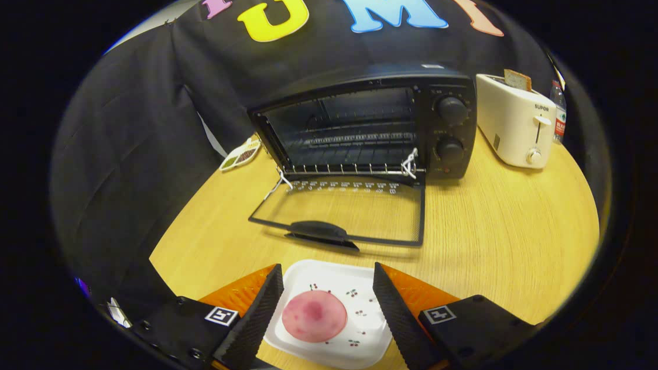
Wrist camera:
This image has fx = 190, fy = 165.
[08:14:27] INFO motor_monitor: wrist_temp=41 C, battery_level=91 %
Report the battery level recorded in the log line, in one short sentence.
The battery level is 91 %.
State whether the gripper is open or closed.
It is open
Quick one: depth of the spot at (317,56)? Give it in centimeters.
55.6 cm
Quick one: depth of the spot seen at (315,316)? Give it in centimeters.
16.3 cm
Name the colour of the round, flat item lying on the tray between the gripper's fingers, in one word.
Pink
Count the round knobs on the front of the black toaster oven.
Two knobs
